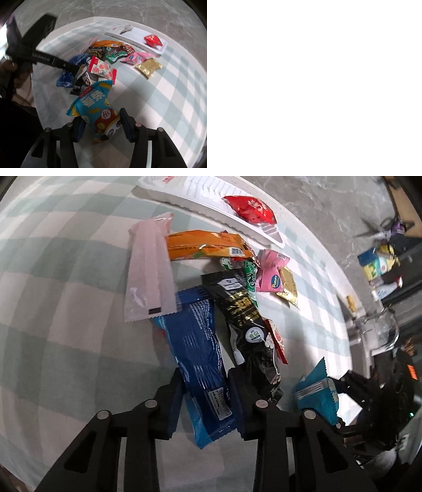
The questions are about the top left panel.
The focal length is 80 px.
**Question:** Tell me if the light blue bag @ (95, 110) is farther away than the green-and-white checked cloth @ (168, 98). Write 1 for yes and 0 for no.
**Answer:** 0

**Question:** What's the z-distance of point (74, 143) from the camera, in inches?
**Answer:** 4.5

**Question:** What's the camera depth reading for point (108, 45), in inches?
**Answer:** 8.2

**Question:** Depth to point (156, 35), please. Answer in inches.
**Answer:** 10.3

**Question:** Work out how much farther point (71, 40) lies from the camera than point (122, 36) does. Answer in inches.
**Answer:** 2.9

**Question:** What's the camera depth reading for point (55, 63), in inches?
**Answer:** 5.0

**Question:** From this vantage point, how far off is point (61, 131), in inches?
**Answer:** 2.4

